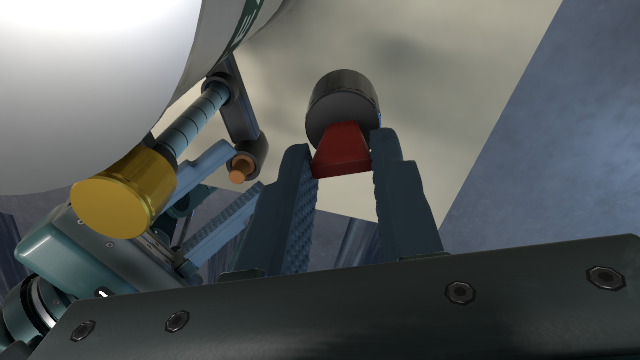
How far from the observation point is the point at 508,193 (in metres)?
1.327

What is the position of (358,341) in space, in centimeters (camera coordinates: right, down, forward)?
(0.6, 2.5, 5.4)

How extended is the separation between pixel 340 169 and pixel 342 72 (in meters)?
0.067

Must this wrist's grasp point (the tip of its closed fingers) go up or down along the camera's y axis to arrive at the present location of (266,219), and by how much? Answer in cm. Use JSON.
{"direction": "down", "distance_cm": 2.2}

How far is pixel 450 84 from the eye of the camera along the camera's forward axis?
13.76 inches

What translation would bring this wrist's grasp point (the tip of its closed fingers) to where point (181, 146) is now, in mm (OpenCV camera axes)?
(-81, -7, 29)

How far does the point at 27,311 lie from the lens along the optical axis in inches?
8.03

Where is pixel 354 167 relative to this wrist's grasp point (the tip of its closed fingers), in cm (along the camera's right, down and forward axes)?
(0.4, 0.5, -1.3)

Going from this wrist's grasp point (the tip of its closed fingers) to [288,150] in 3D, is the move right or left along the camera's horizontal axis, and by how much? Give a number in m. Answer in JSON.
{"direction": "left", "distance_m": 0.023}

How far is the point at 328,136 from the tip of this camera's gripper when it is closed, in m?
0.012

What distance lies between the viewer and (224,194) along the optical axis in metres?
1.429

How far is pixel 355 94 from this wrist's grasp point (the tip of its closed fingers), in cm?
3.1

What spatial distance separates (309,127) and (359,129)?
0.089 ft

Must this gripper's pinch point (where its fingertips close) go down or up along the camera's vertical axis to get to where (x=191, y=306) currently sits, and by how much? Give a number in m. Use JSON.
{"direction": "down", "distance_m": 0.034}

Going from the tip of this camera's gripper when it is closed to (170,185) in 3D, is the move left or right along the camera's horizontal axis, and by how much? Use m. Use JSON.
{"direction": "left", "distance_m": 0.074}

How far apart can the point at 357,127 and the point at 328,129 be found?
0.014 m

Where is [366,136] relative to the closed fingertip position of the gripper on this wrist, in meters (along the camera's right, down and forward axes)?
(0.013, -0.011, 0.021)

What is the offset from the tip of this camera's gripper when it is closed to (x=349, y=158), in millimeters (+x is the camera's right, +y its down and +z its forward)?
(2, 2, -14)

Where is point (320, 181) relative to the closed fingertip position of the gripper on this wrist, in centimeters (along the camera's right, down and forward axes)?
(-0.9, 1.2, 27.2)

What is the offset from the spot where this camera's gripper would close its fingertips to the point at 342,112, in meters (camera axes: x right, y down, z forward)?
(0.001, -0.022, 0.015)
